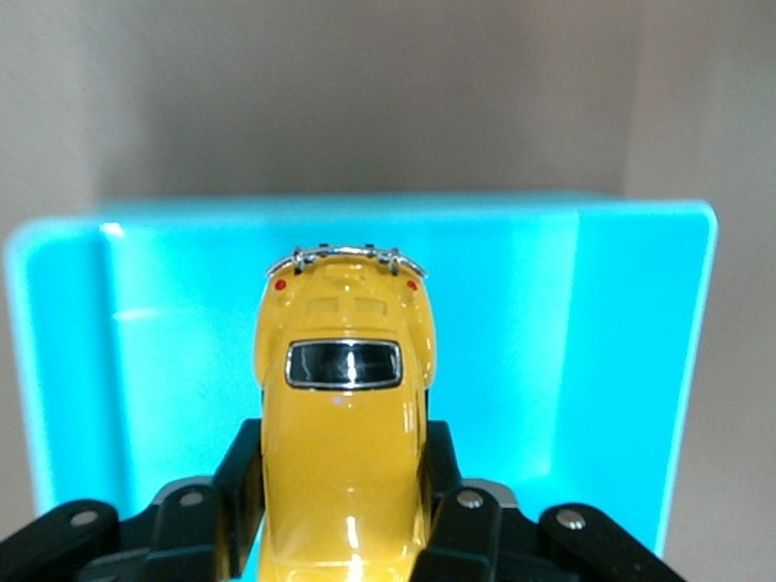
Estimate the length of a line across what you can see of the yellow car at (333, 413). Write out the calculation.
Actual size: about 3.9 cm
Opposite edges: (264, 413), (425, 413)
Apparent size = 425 - 264 = 161 px
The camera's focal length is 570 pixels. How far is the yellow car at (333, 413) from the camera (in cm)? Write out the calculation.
Distance = focal length * actual size / apparent size = 570 * 3.9 / 161 = 13.8 cm
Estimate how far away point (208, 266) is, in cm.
31.5
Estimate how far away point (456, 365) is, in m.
0.379
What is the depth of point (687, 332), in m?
0.310
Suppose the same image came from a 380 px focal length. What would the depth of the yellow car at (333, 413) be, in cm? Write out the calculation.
Distance = focal length * actual size / apparent size = 380 * 3.9 / 161 = 9.2 cm
